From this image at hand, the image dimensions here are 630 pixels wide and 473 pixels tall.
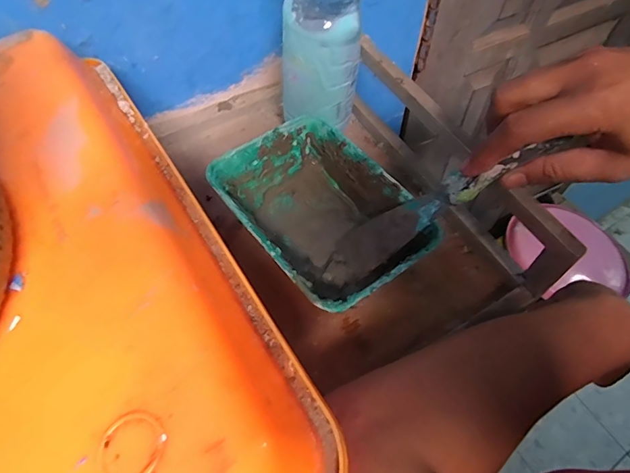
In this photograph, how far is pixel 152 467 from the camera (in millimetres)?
134

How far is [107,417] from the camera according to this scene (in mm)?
144

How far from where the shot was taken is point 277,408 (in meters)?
0.156

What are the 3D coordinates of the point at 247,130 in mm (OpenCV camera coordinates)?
(-66, -105, 422)

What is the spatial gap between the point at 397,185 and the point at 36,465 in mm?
264

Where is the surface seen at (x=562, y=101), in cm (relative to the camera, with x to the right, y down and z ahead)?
(13.5, -7.4, 21.7)

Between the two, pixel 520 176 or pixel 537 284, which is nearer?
pixel 520 176

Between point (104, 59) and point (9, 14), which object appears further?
point (104, 59)

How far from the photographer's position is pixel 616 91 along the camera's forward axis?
0.670 feet

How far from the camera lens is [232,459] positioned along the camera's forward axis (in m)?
0.131

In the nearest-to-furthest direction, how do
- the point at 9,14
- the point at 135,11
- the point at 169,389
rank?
the point at 169,389
the point at 9,14
the point at 135,11

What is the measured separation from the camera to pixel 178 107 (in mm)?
412

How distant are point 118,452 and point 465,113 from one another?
716 mm

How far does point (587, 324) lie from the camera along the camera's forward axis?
27.6 cm

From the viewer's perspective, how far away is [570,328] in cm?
27.0

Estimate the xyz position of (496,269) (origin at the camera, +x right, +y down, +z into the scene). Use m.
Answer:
(0.148, 0.027, 0.328)

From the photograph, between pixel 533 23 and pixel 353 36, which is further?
pixel 533 23

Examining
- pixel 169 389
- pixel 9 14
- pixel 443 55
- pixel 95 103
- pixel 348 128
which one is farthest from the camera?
pixel 443 55

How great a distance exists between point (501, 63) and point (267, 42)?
435mm

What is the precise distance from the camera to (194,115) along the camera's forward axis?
16.26 inches

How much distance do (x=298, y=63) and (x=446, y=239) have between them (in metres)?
0.194

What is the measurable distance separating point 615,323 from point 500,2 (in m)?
0.474

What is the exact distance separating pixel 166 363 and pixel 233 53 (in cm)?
32.9
